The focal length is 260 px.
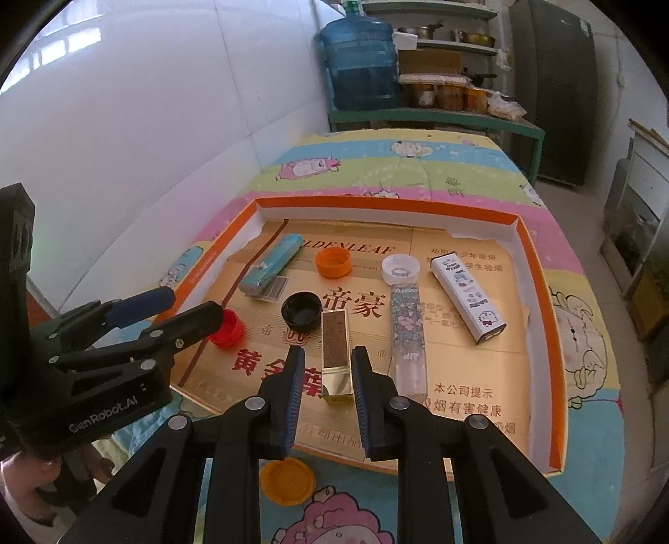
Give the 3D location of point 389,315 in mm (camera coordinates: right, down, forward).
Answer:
(43, 21, 186)

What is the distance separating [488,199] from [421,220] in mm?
132

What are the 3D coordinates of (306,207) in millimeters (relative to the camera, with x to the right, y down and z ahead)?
(-27, -90, 283)

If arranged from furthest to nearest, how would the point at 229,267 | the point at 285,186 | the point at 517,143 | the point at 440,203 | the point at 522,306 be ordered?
the point at 517,143 > the point at 285,186 > the point at 229,267 > the point at 440,203 > the point at 522,306

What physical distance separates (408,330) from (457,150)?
1.473 ft

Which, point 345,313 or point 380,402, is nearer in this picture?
point 380,402

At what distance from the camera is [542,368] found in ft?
0.405

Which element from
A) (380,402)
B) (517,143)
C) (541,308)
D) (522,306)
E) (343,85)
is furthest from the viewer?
(517,143)

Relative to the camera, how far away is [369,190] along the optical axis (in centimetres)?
33.0

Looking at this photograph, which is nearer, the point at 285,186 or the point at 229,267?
the point at 229,267

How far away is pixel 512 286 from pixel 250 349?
0.223m

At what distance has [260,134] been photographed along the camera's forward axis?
0.460 m

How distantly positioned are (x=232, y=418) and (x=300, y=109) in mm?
764

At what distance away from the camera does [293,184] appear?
1.267 feet

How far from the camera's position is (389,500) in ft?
0.340

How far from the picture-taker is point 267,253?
0.259 meters

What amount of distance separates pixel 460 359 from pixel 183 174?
397mm

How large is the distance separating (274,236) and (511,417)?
28.3 cm

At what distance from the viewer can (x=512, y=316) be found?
0.164 m

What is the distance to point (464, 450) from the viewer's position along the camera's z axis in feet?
0.188

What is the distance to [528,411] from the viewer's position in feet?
0.382

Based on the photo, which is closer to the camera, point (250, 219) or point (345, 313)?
point (345, 313)

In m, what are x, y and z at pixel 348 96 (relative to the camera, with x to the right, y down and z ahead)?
(0.067, -0.703, 0.768)
